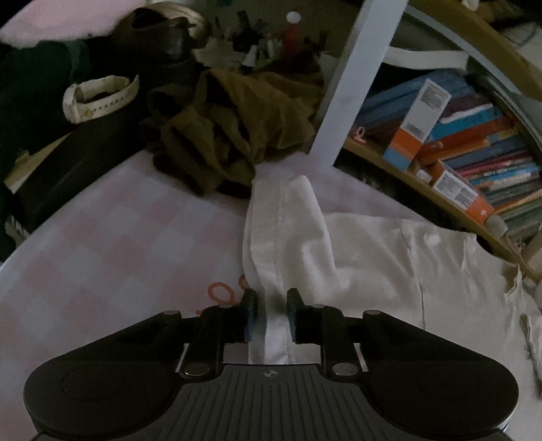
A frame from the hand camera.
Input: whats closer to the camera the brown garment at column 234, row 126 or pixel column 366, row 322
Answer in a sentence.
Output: Pixel column 366, row 322 is in front.
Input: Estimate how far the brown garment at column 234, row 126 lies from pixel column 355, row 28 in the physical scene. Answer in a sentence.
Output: I get 22.0 centimetres.
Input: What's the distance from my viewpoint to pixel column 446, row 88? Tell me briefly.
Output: 28.7 centimetres.
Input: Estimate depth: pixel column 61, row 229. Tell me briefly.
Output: 14.7 centimetres from the camera.
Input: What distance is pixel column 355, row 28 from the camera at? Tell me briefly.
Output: Somewhere near 22.9 centimetres.
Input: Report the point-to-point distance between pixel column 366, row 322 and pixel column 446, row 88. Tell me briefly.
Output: Best guess: 41.8 centimetres.
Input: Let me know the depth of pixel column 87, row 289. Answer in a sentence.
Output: Pixel column 87, row 289 sits about 12.9 centimetres away.
